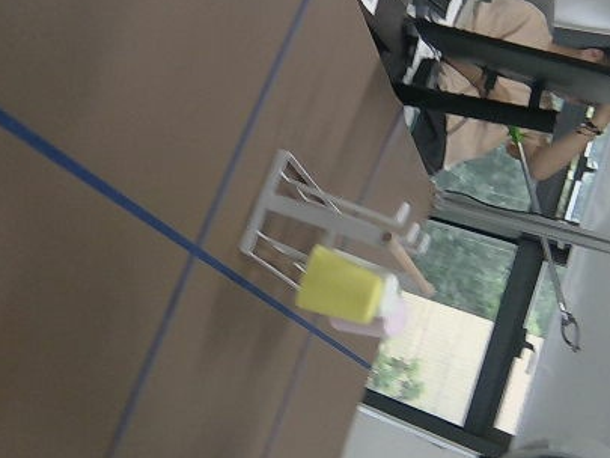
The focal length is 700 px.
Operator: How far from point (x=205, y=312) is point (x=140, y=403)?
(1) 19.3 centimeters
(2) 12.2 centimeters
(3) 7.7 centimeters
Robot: (2)
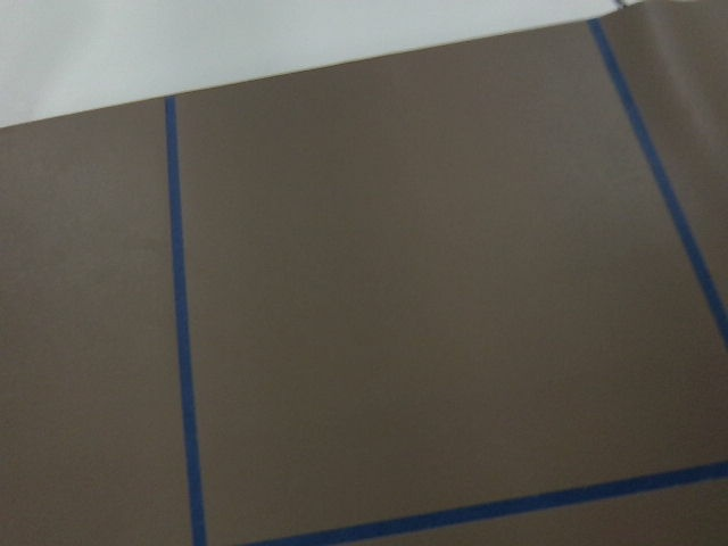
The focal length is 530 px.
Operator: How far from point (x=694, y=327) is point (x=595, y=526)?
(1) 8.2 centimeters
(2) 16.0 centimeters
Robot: (2)
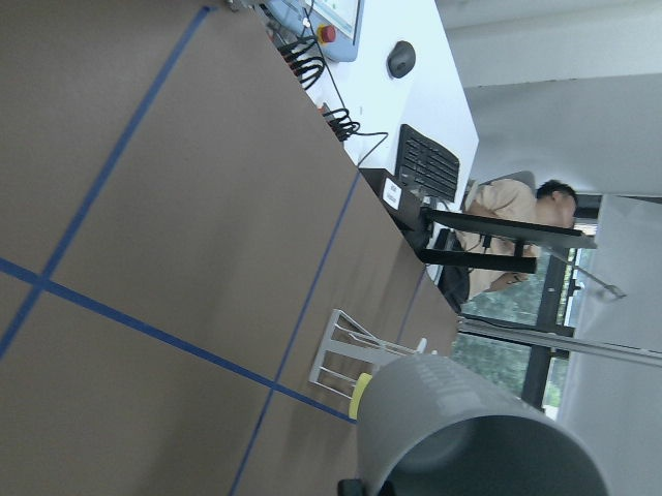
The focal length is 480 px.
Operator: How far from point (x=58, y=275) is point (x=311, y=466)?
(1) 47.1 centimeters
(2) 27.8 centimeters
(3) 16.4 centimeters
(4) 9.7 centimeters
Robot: (1)
